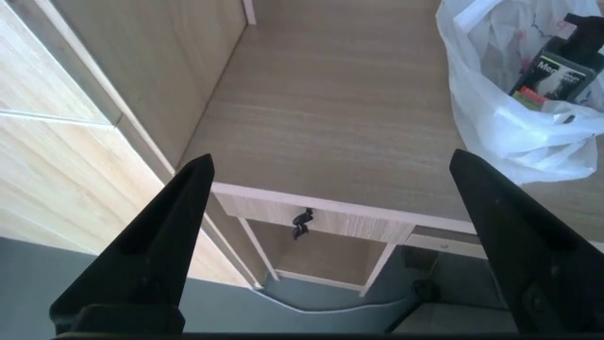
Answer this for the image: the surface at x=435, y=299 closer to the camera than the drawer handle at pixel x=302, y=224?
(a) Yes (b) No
b
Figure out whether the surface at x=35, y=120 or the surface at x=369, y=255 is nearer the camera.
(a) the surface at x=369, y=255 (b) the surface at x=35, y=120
b
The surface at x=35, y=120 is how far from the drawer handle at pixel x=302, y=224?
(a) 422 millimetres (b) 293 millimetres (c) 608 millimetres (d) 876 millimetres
b
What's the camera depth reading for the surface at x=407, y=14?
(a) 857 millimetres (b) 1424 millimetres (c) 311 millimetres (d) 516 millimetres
d
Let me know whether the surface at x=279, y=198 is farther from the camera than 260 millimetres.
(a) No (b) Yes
b
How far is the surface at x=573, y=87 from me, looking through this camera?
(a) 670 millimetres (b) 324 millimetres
b
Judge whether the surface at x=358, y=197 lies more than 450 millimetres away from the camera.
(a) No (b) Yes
a
